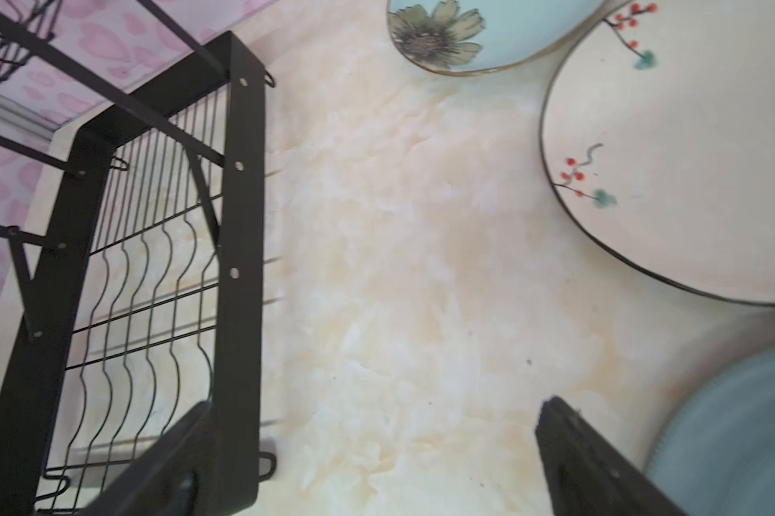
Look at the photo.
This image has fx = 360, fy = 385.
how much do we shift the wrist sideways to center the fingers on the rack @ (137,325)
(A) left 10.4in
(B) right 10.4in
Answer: A
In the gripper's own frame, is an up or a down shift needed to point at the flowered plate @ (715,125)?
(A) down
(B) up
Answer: B
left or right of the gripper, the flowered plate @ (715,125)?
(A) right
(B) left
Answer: A
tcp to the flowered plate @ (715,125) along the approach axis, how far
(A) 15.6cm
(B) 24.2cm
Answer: A
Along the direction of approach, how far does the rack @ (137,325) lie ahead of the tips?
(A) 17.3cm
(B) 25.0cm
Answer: B
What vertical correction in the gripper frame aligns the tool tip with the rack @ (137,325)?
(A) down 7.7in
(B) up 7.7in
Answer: A
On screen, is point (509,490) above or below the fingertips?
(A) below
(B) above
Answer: A
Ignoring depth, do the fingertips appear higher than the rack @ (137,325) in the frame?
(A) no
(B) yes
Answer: A
